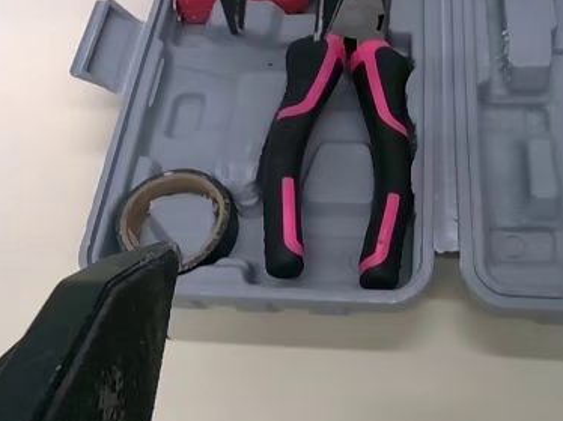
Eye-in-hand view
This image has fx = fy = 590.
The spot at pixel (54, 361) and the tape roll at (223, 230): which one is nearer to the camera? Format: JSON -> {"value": "spot at pixel (54, 361)"}
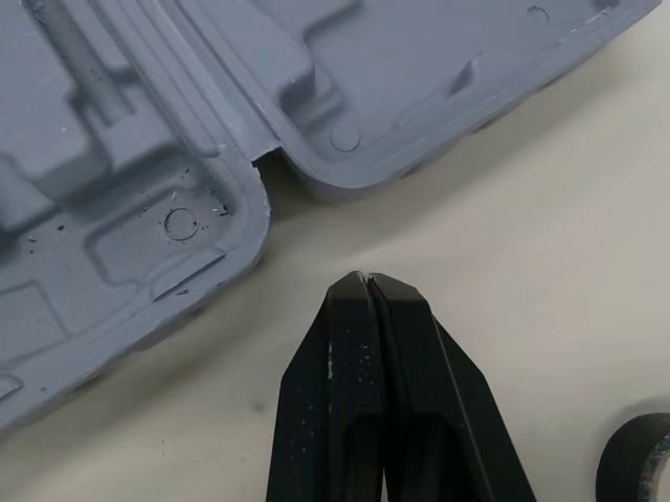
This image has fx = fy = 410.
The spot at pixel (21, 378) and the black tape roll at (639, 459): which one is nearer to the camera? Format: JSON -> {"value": "spot at pixel (21, 378)"}
